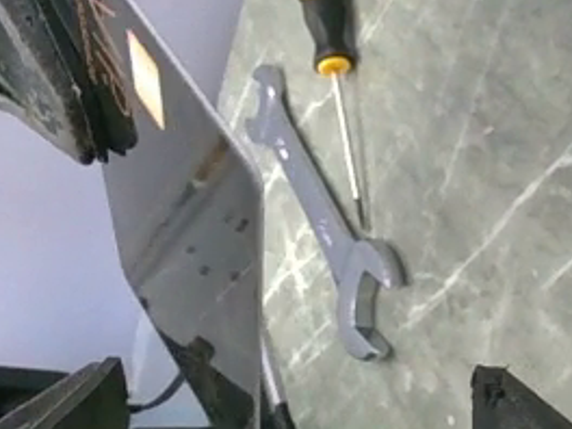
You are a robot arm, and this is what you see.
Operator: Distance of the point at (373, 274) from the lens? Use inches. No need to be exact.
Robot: 14
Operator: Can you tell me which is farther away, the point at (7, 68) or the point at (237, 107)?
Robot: point at (237, 107)
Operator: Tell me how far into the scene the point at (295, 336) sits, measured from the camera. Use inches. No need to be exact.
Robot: 18
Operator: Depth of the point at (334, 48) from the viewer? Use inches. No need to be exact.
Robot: 16
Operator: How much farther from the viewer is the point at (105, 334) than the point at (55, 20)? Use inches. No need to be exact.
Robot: 26
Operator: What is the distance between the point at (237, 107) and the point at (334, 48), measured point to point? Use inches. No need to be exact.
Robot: 7
